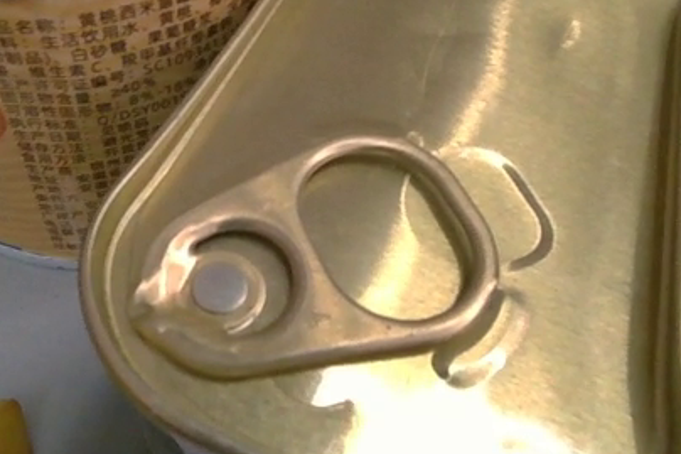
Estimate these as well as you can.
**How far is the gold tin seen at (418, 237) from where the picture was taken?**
The camera sees the gold tin seen at (418, 237) at a depth of 65mm.

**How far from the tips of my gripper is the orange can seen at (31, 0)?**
Distance from the claw tips to the orange can seen at (31, 0) is estimated at 65mm.

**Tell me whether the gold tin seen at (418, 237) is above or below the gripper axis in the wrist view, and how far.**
Aligning the fingers with the gold tin seen at (418, 237), as seen in the wrist camera, takes a vertical move of 39mm up.

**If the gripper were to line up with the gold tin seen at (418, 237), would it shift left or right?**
Horizontally, the gold tin seen at (418, 237) is offset from the gripper to the right.

